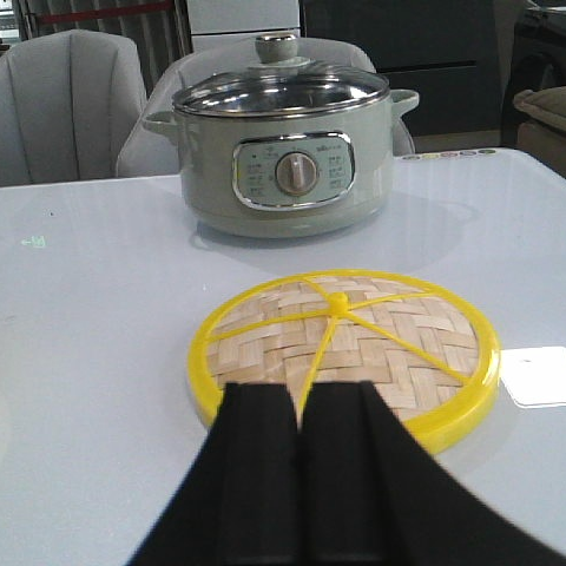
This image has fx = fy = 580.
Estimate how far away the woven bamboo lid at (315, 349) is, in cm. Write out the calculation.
Real size: about 21.2 cm
Opposite edges: (197, 334), (497, 374)
Size in pixels = sqrt((497 - 197)^2 + (374 - 334)^2) = 303 px
Distance = focal length * real size / size in pixels = 580 * 21.2 / 303 = 40.6 cm
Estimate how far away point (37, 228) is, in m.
0.710
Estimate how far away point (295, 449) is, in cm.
9.7
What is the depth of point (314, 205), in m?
0.576
